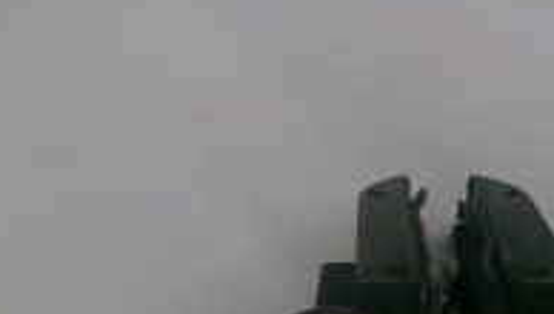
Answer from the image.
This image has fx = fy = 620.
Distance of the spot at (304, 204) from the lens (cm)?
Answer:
around 11.9 centimeters
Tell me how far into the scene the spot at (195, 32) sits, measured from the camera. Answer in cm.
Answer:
around 14.4 centimeters
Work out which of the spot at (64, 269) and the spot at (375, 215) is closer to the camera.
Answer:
the spot at (375, 215)
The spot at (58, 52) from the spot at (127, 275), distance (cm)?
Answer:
around 5.6 centimeters
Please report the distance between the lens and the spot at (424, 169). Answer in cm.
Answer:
around 11.9 centimeters
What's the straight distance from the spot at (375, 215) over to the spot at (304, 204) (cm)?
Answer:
around 3.6 centimeters
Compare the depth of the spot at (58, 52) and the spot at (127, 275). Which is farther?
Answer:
the spot at (58, 52)
